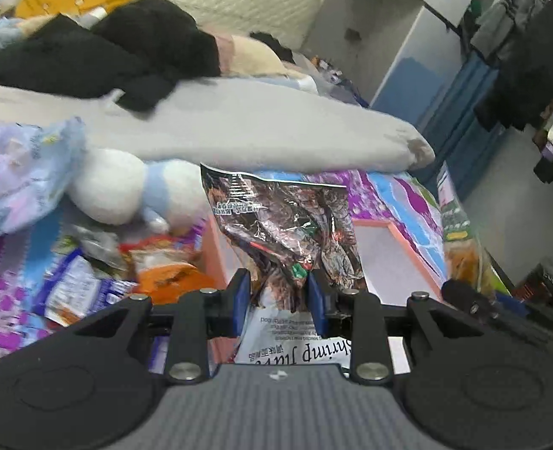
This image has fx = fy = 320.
Q1. I'm checking: the spot at [278, 202] further than 0.31 m from the camera? (Y/N)
A1. N.

Q2. Let me know the depth of the spot at [462, 320]. Give it in m.
A2. 0.082

Q3. camera distance: the spot at [80, 270] less than the spot at [404, 56]? (Y/N)
A3. Y.

Q4. Next, the distance between the spot at [80, 270] and the spot at [404, 56]. Give it in m.
A4. 2.025

